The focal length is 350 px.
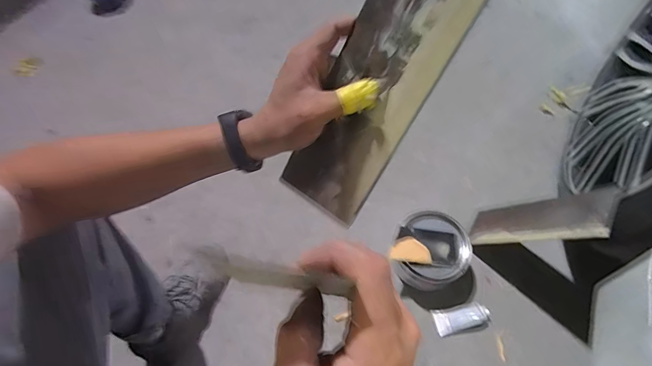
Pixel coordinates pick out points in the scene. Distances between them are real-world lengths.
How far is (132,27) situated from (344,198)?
1196 mm

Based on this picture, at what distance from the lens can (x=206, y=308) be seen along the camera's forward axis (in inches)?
30.67

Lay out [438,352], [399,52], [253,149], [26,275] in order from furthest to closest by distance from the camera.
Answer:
[438,352], [26,275], [253,149], [399,52]

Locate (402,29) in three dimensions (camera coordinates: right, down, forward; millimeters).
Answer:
(63, -128, 291)

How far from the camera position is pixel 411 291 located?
0.788 meters

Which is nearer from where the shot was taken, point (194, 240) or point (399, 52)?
point (399, 52)

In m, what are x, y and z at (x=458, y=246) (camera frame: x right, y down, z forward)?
(0.274, 0.131, 0.723)

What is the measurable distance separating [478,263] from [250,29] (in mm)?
1032

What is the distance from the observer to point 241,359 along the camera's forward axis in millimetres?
727

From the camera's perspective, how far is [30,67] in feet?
3.425

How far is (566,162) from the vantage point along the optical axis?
2.670ft

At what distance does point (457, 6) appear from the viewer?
10.72 inches

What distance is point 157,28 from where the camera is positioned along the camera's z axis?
47.07 inches

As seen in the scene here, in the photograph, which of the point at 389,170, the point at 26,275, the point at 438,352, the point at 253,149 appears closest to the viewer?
the point at 253,149

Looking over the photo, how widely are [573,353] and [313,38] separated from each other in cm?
75.4

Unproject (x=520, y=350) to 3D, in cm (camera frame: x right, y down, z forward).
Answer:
(38.8, 33.5, 69.9)

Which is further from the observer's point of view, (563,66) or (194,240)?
(563,66)

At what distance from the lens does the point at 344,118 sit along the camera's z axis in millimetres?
331

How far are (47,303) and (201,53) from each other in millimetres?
1043

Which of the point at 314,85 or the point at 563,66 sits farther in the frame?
the point at 563,66

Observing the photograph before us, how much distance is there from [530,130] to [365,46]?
78.9cm

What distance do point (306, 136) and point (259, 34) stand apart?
42.07 inches

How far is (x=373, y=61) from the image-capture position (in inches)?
12.03
